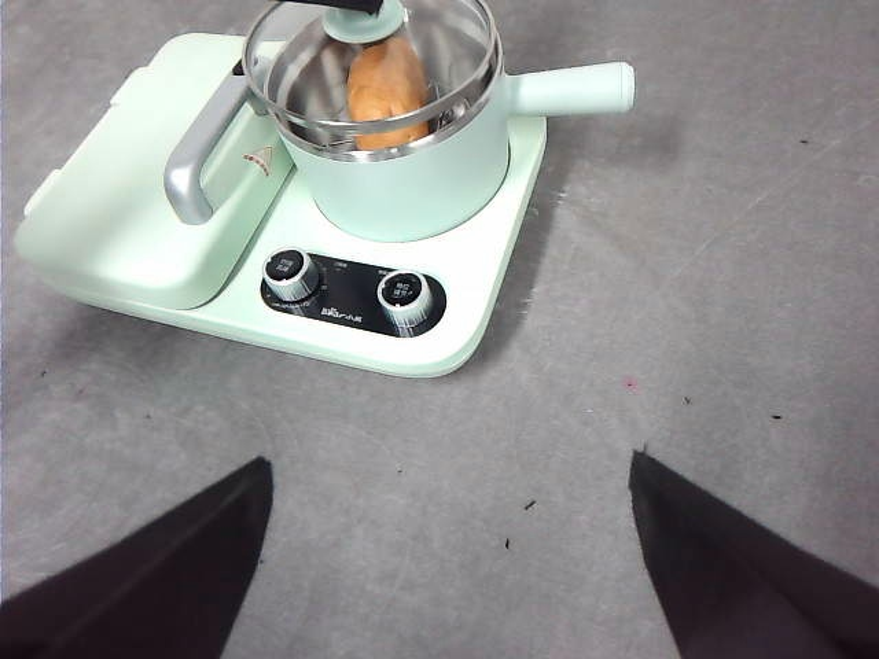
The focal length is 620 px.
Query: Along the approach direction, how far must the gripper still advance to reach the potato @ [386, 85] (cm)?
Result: 31.2 cm
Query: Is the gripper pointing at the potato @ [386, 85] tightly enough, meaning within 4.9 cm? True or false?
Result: false
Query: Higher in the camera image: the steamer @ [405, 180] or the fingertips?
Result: the steamer @ [405, 180]
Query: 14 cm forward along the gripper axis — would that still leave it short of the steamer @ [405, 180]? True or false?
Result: true
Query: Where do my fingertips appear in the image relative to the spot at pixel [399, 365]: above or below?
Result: below
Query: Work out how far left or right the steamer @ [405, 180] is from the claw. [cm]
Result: 2.8 cm left
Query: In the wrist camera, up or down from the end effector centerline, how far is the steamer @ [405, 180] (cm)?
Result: 1.8 cm up
